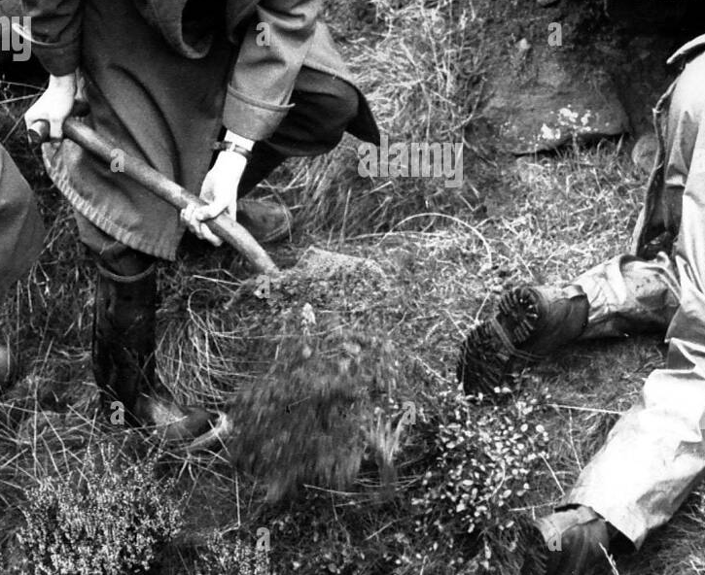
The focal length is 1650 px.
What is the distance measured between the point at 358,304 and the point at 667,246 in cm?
97

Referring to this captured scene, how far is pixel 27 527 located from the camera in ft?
14.5

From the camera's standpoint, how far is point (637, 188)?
5.29 meters

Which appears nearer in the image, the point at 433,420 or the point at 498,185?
the point at 433,420

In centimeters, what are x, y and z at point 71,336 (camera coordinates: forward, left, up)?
(509, 86, -15)

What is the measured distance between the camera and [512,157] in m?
5.46

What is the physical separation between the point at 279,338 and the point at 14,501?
856mm

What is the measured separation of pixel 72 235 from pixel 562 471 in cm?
172

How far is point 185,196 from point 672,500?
59.3 inches

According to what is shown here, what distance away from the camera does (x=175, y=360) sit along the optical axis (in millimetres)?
4932

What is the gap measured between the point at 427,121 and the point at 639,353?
1.12 metres

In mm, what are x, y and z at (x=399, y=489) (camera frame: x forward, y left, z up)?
(4373, -123, -529)

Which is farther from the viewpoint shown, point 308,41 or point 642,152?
point 642,152

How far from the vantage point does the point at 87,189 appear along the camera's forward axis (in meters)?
4.55

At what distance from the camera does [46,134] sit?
4588 millimetres

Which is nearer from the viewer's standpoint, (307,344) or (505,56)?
(307,344)

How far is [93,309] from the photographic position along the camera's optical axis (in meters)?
4.94

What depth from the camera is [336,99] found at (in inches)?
185

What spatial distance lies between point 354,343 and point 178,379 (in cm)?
66

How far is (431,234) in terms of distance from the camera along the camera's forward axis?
5231 millimetres

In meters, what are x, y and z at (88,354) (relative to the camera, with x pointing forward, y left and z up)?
(5.02, 0.79, -0.20)
